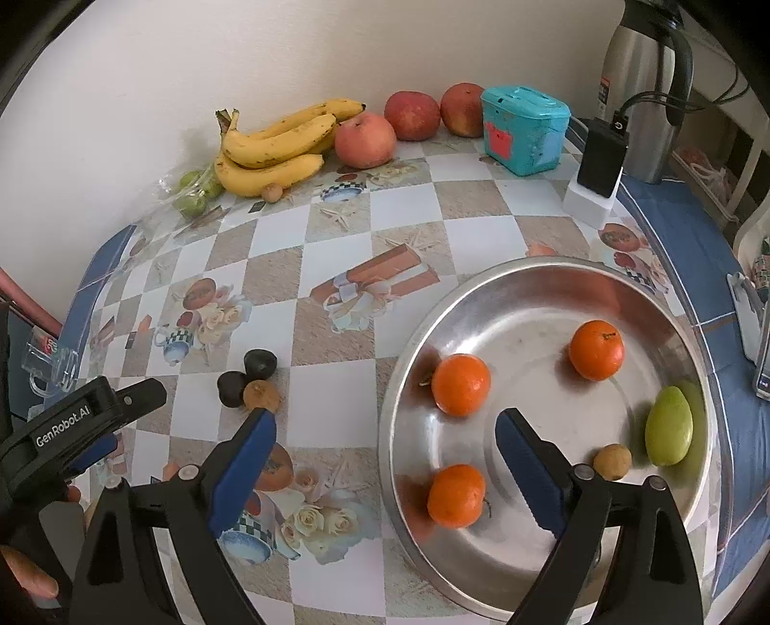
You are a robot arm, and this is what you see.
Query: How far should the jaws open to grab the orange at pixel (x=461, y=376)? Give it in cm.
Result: 3.3 cm
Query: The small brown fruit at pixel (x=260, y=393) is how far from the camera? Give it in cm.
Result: 18.7 cm
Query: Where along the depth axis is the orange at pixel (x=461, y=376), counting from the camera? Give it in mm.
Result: 156 mm
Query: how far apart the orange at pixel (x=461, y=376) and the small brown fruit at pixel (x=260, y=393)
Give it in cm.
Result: 13.2 cm
